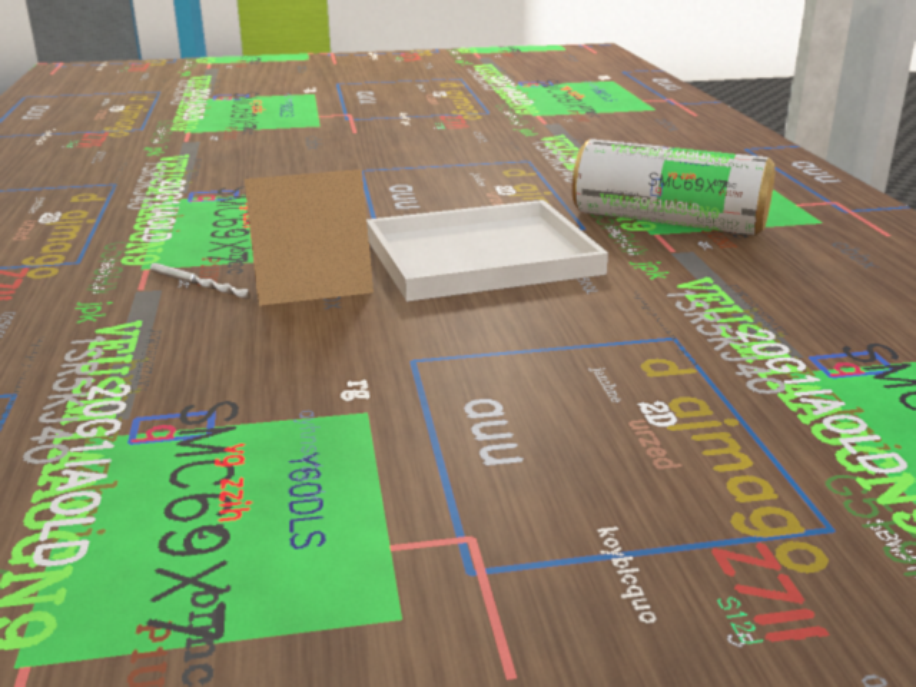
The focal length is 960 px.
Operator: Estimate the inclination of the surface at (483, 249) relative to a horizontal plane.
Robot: 0 deg.
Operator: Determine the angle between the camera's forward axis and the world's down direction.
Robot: 63 deg.
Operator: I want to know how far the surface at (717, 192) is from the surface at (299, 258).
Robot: 28 centimetres.
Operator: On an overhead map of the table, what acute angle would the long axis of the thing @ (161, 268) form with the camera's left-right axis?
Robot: 32 deg.
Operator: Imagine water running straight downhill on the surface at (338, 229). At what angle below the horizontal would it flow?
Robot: 75 deg.
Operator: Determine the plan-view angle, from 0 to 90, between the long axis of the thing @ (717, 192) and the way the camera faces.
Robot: 67 deg.
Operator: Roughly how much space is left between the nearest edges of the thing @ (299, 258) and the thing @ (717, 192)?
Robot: 17 centimetres.
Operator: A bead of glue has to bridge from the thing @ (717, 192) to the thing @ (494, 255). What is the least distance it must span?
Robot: 2 centimetres.
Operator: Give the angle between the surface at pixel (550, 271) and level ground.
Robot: 90 deg.
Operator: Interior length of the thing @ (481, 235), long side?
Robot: 12 centimetres.
